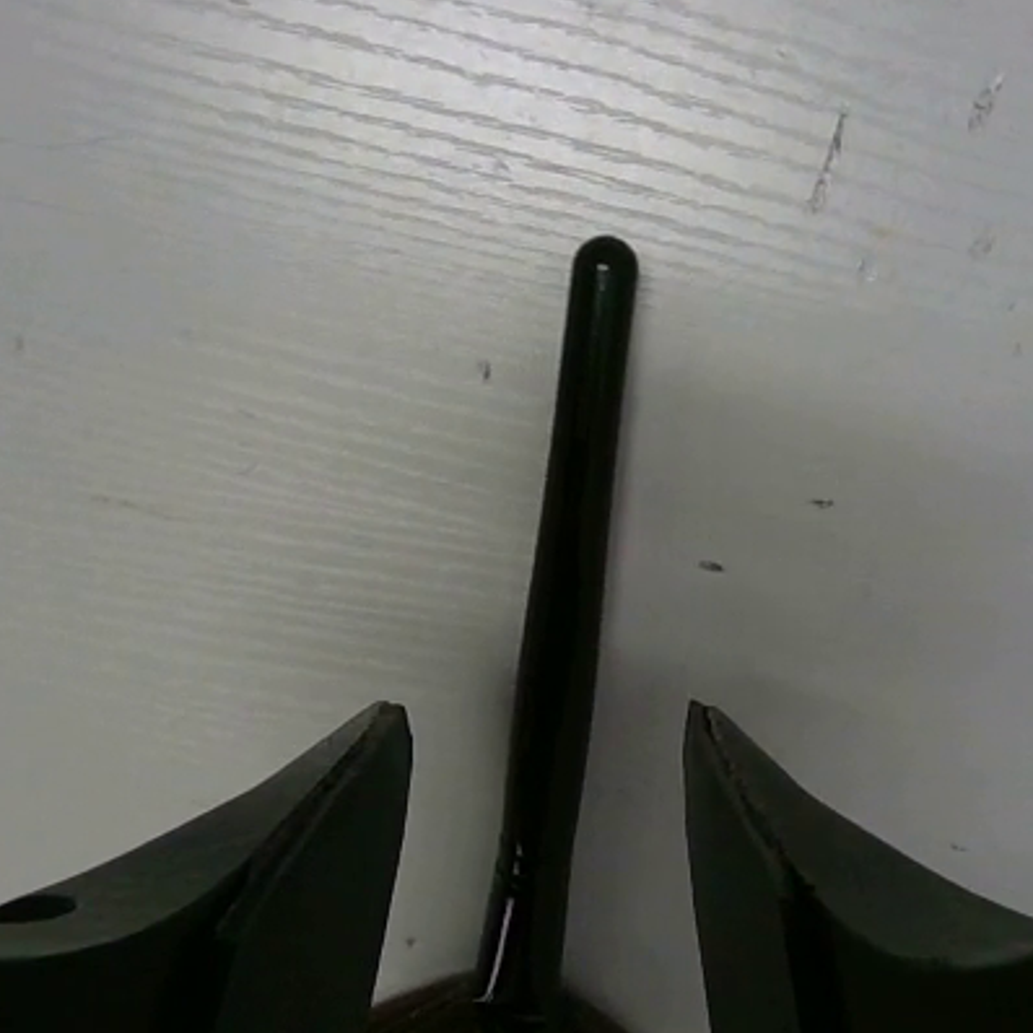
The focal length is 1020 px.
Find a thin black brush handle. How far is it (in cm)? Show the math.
Location: (520, 964)
Opposite edges: (511, 1026), (618, 241)
Apparent size = sqrt((618 - 511)**2 + (1026 - 241)**2) = 792 px
Real size ~ 14.7 cm
Depth = focal length * real size / apparent size = 1020 * 14.7 / 792 = 18.9 cm
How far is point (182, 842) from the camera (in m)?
0.093
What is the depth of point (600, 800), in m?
0.195
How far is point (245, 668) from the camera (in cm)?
19.1
